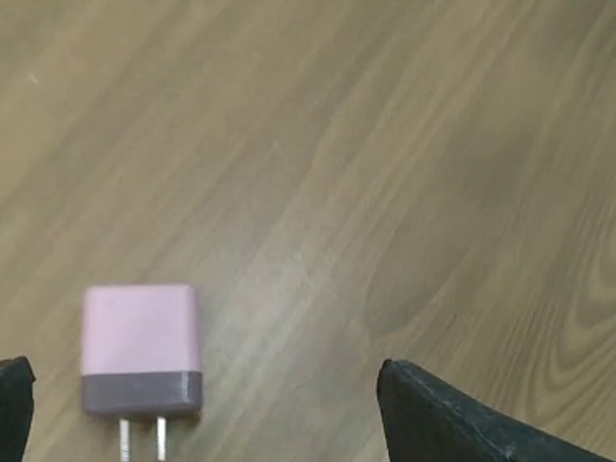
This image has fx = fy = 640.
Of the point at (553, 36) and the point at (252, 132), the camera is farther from the point at (553, 36).
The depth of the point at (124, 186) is 25.4 cm.
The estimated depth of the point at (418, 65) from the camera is 29.8 cm.
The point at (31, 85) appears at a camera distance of 26.4 cm.
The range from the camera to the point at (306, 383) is 23.6 cm.
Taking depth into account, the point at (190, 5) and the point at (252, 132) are 6.9 cm apart.
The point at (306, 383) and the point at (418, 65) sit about 15.1 cm from each other.
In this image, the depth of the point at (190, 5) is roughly 29.1 cm.
